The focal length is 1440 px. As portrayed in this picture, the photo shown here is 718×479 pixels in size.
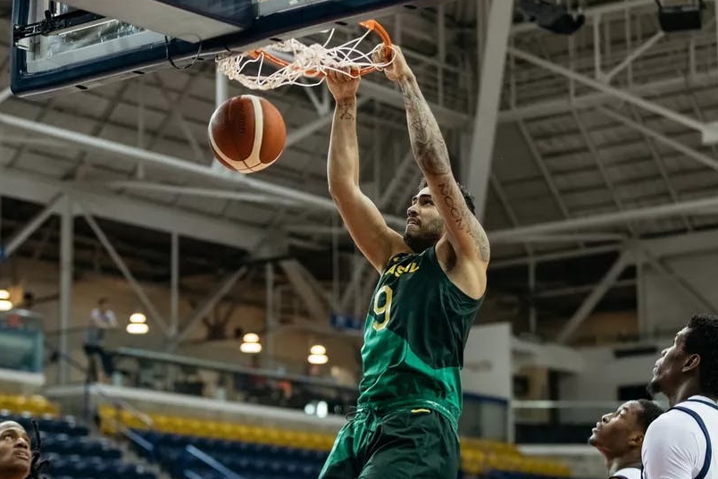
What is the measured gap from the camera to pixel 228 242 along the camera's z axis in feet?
88.1

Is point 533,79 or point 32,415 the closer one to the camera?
point 32,415

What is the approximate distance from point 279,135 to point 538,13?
47.5 feet

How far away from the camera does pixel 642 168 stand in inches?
1020

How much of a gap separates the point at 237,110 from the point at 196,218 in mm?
20565

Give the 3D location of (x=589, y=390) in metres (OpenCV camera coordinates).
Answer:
(4.46, 2.92, 27.75)

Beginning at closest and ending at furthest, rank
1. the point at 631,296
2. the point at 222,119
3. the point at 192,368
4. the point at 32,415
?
the point at 222,119 → the point at 32,415 → the point at 192,368 → the point at 631,296

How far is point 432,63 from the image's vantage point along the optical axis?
2406 cm

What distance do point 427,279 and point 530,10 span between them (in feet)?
51.1

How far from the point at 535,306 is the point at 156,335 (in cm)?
794

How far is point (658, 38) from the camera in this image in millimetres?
22297

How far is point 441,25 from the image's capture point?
24.2 meters

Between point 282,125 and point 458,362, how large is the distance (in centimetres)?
169

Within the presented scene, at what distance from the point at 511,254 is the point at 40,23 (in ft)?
80.2

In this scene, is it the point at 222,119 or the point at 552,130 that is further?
the point at 552,130

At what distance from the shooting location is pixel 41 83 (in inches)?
213

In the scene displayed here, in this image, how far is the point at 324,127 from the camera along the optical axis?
78.5ft

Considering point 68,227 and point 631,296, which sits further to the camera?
point 631,296

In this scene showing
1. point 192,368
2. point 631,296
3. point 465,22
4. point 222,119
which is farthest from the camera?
point 631,296

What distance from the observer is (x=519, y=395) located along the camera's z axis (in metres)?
28.1

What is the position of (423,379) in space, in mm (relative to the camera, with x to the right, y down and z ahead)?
(203, 437, 4498)

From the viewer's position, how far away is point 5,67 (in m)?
21.5

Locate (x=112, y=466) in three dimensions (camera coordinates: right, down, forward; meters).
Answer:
(-2.81, 2.59, 16.36)
